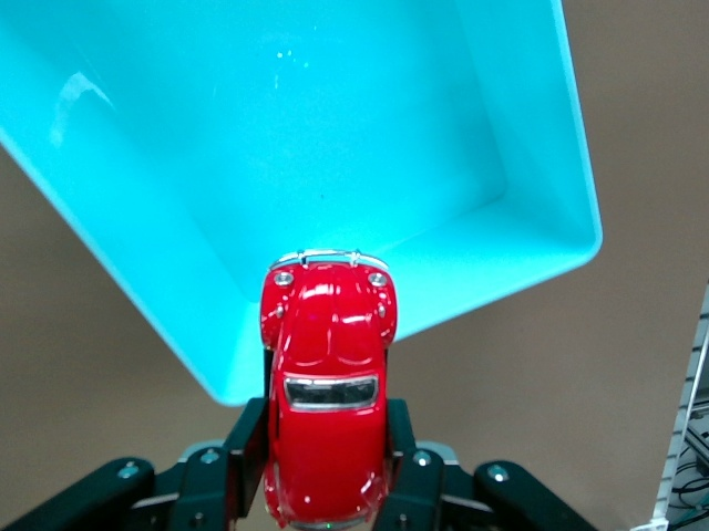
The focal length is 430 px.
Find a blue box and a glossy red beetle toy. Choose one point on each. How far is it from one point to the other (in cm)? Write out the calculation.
Blue box: pixel (207, 138), depth: about 28.0 cm
Glossy red beetle toy: pixel (328, 301), depth: about 14.2 cm
Difference across the image: about 13.1 cm
Depth difference = 28.0 - 14.2 = 13.8 cm
Straight-line distance = sqrt(difference across the image^2 + depth difference^2) = sqrt(13.1^2 + 13.8^2) = 19.0 cm
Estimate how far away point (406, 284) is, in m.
0.294
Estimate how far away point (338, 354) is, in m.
0.135
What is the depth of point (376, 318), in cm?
14.5
